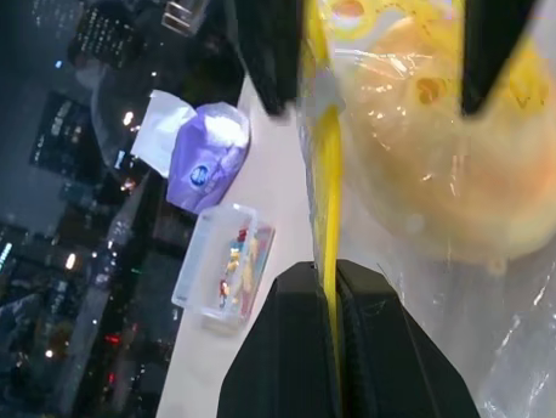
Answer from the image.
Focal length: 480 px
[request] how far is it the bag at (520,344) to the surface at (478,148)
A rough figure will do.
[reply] 7 centimeters
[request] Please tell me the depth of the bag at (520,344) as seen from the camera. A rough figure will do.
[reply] 17 centimeters
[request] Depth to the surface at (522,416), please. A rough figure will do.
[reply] 15 centimeters
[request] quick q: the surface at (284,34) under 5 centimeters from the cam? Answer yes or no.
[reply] no
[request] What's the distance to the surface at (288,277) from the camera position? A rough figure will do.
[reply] 8 centimeters
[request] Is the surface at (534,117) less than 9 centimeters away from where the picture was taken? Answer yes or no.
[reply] no
